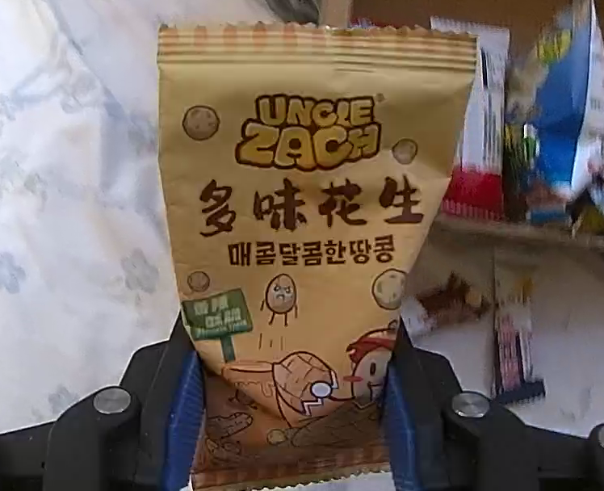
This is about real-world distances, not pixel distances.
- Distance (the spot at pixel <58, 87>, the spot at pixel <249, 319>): 10 inches.
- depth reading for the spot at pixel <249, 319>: 4 inches.
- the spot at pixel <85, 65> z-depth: 11 inches.
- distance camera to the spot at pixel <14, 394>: 8 inches.
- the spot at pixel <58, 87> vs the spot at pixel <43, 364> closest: The spot at pixel <43, 364>.
